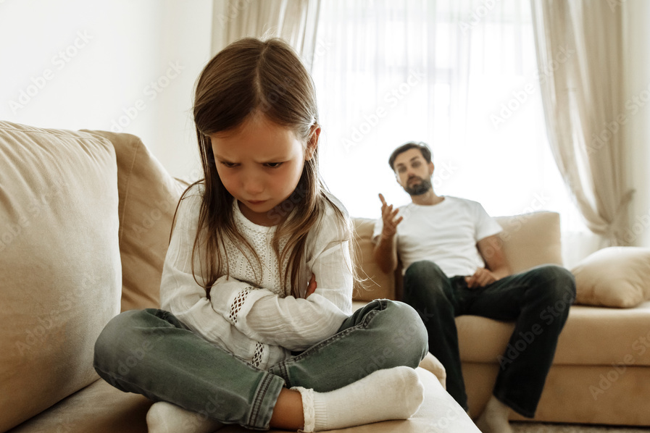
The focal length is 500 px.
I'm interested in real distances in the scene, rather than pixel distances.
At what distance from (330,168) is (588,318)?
196 cm

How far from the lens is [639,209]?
328cm

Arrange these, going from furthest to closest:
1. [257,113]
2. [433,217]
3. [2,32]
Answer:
[433,217]
[2,32]
[257,113]

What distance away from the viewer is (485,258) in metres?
2.25

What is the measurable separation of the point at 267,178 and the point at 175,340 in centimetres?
31

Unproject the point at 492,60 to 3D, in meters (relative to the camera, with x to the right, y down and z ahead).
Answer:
(1.14, -1.07, 3.44)

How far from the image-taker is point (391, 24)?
343 cm

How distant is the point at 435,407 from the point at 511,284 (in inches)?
44.1

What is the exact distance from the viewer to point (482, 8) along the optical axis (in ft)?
11.3

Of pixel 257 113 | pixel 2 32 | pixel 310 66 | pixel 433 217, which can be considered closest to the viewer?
pixel 257 113

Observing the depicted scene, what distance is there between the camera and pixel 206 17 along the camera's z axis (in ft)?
11.1

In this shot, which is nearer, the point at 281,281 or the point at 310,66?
the point at 281,281

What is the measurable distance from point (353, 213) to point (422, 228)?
42.7 inches

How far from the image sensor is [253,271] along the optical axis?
3.33 feet

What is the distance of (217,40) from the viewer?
133 inches

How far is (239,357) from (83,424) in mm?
259

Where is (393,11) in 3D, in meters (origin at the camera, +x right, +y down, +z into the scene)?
(0.46, -1.39, 3.43)

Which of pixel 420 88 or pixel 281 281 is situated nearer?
pixel 281 281

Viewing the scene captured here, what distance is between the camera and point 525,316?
1728 millimetres

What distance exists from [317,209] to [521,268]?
158 centimetres

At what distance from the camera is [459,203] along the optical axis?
240 cm

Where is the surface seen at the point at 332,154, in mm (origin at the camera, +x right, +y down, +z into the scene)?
(49, -411, 3360)

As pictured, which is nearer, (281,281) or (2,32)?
(281,281)
